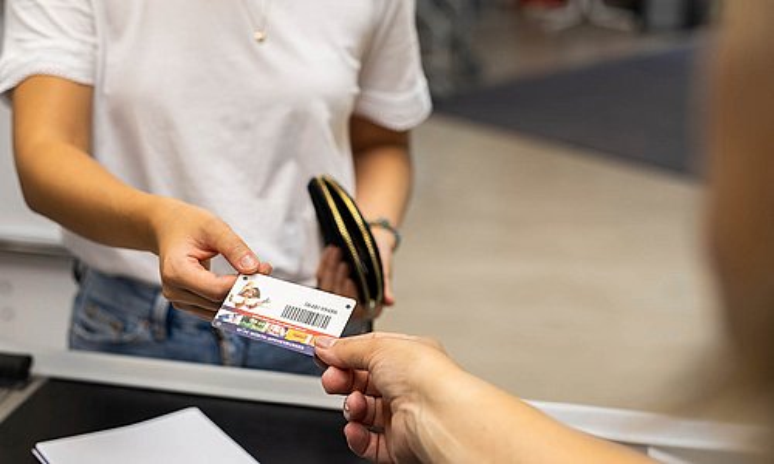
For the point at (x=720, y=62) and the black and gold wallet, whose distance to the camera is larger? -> The black and gold wallet.
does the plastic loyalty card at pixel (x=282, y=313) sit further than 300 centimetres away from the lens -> No.
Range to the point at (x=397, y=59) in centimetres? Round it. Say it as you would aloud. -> One hundred sixty-four centimetres.
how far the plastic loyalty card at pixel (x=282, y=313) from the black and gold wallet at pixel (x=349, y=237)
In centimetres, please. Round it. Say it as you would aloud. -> Seventeen centimetres.
